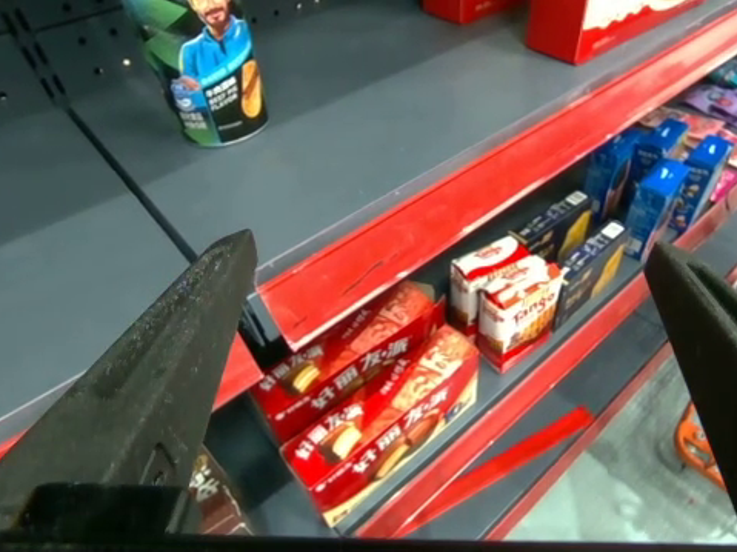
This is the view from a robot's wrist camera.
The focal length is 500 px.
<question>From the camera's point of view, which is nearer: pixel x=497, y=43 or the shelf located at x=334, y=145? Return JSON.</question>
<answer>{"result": "shelf located at x=334, y=145"}</answer>
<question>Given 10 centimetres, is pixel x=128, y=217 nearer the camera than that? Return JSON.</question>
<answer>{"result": false}</answer>
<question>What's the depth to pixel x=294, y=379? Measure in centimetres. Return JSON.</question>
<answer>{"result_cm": 56.5}</answer>
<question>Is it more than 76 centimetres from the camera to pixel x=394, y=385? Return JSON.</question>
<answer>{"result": false}</answer>
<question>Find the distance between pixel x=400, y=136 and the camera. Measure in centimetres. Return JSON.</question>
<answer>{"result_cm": 34.2}</answer>
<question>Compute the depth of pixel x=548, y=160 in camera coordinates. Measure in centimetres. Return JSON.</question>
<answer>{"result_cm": 36.8}</answer>
